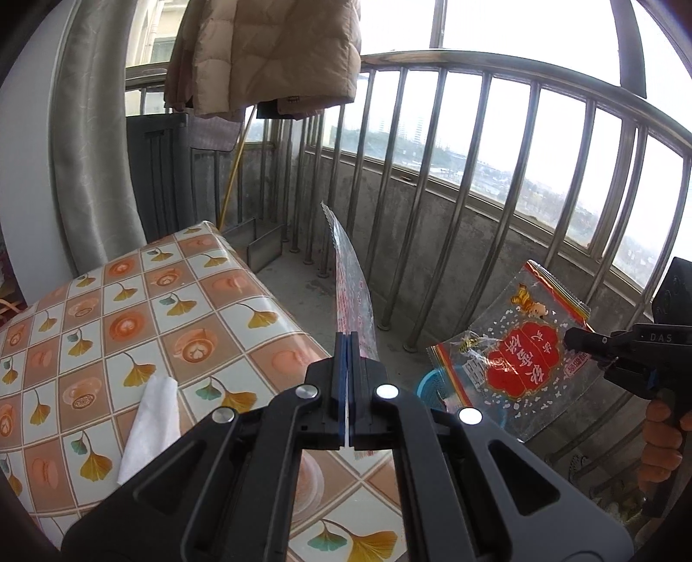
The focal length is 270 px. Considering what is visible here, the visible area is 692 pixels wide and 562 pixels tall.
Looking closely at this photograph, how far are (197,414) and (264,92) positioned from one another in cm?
78.4

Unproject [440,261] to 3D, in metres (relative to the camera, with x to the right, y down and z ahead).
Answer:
(0.294, -0.046, 0.805)

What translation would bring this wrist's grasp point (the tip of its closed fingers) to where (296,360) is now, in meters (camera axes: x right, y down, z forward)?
(-0.061, 0.068, 0.177)

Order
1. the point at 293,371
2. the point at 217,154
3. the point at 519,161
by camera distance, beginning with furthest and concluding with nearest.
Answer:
the point at 217,154 > the point at 519,161 > the point at 293,371

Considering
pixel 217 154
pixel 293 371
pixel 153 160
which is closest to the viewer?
pixel 293 371

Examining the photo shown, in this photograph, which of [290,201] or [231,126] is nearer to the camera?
[231,126]

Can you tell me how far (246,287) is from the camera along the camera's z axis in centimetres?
42.2

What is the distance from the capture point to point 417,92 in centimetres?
69.6

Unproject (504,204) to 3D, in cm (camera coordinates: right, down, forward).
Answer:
(41.8, -19.1, 60.1)

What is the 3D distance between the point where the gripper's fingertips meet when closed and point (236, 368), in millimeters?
213

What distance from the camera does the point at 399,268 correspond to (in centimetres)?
95.2

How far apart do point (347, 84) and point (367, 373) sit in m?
0.741

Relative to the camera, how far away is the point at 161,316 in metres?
0.326

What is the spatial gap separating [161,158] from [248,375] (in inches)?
32.43

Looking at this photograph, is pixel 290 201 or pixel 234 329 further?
pixel 290 201

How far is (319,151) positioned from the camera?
1181mm

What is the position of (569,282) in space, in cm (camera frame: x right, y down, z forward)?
(65.5, 1.8, 58.3)

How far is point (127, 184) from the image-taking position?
590 mm

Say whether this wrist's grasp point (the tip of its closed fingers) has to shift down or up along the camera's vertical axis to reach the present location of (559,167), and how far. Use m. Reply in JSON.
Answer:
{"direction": "up", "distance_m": 0.302}

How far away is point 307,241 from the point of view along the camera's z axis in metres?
1.427

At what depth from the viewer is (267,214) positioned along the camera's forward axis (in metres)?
1.714

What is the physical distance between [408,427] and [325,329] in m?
1.016

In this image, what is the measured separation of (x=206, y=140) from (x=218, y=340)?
1183 millimetres

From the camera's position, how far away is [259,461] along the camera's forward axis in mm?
49

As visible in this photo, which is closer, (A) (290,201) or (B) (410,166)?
(B) (410,166)

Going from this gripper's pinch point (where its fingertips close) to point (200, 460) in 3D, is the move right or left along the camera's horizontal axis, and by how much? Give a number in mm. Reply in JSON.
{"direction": "left", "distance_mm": 36}

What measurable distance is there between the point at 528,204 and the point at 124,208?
4.036ft
